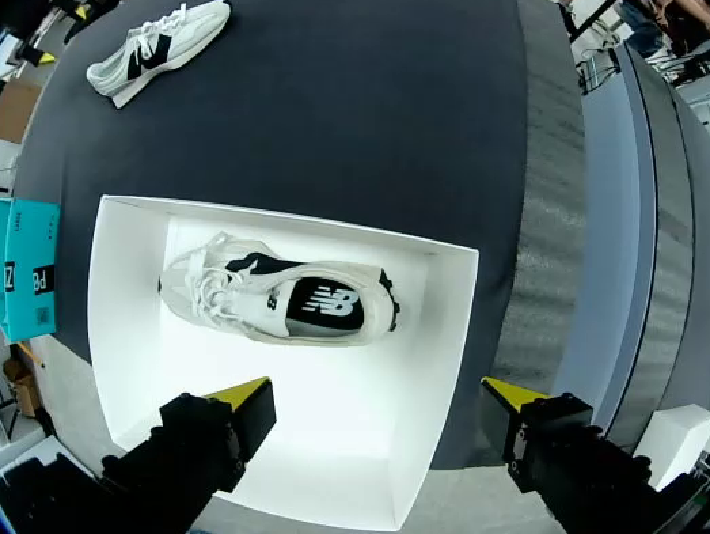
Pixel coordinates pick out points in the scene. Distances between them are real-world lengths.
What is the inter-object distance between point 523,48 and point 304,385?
0.65 metres

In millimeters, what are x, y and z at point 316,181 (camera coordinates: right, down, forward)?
(-48, -106, 345)

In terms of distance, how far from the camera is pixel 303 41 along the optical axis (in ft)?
1.12

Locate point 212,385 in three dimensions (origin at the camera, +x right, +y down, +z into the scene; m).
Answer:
(-0.209, 0.167, 0.353)

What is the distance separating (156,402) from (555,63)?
2.953 ft

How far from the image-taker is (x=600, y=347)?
1.333ft

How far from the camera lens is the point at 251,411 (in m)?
0.08

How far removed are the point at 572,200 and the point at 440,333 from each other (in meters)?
0.31

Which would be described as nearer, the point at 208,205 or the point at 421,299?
the point at 208,205

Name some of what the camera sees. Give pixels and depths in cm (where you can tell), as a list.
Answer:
- loose shoe (156,48)
- shoebox (122,337)
- boxed shoe (278,296): 24.7 cm

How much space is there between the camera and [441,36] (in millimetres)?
334

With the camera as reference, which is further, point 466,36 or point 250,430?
point 466,36

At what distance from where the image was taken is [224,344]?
0.35 meters

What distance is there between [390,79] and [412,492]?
50.4 cm

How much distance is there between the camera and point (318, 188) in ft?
1.13

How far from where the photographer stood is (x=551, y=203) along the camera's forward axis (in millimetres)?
336

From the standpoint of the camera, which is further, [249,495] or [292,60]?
[292,60]

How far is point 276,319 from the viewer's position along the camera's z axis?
24.4 centimetres
